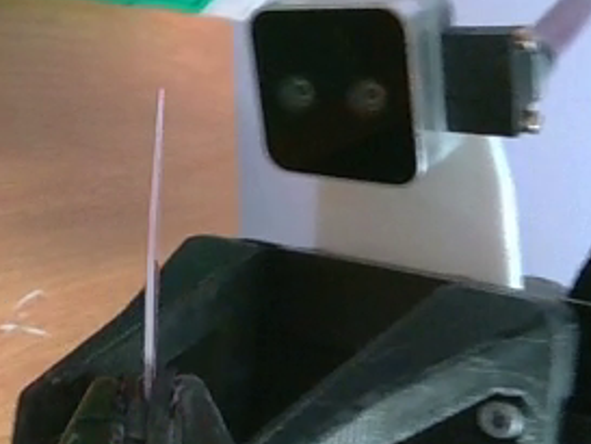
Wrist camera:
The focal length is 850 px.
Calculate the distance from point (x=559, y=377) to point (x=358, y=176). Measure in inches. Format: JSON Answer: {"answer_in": 2.3}
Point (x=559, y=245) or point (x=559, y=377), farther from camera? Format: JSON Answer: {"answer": "point (x=559, y=245)"}
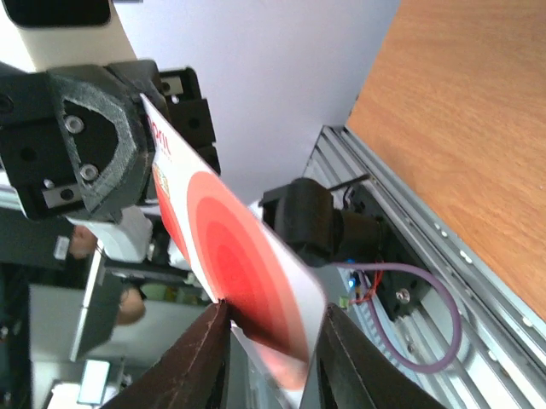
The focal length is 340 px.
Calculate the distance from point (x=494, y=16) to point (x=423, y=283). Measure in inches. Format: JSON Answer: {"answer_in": 10.6}
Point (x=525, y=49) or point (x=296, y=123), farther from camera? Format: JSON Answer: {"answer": "point (x=296, y=123)"}
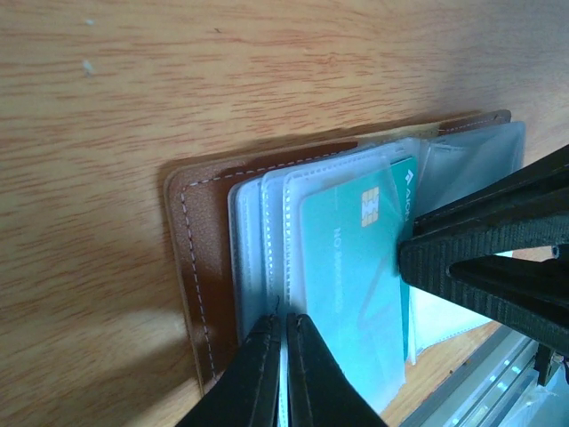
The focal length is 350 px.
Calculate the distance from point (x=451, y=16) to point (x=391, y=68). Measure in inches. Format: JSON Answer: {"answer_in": 1.5}
